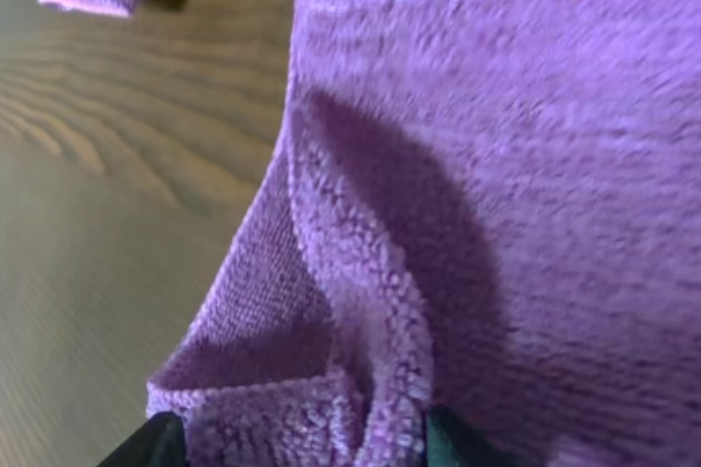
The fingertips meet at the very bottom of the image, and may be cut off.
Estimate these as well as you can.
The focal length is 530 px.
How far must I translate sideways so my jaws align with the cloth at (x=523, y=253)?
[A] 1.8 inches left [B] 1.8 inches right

B

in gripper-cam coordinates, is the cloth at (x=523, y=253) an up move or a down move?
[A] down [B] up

B

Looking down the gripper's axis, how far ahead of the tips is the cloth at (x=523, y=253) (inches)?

0.8 inches.

